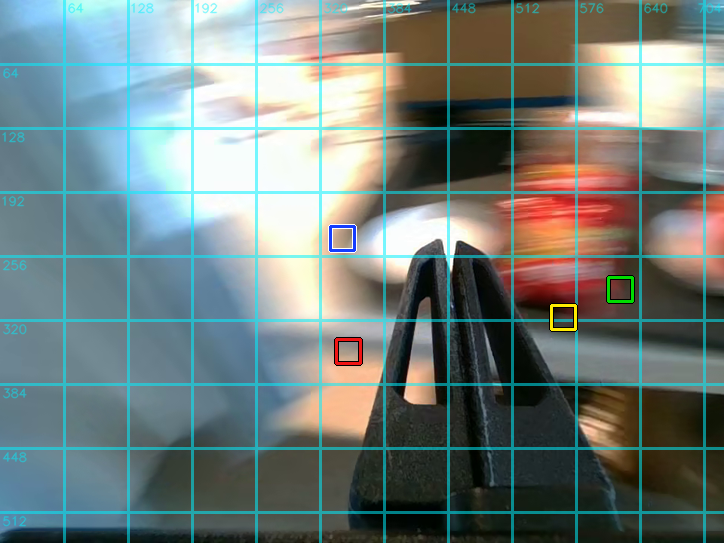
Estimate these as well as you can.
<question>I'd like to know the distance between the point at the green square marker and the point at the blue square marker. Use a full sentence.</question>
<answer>The point at the green square marker and the point at the blue square marker sit about 11.2 inches from each other.</answer>
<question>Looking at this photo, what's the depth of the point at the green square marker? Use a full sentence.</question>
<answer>Relative to the camera, the point at the green square marker sits at a depth of 15.9 inches.</answer>
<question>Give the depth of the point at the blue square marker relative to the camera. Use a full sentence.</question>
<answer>Along the camera's viewing axis, the point at the blue square marker is 21.5 inches out.</answer>
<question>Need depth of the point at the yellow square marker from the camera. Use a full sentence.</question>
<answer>The point at the yellow square marker sits 16.0 inches from the camera.</answer>
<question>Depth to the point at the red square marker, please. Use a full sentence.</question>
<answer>From the lens, the point at the red square marker is about 17.5 inches away.</answer>
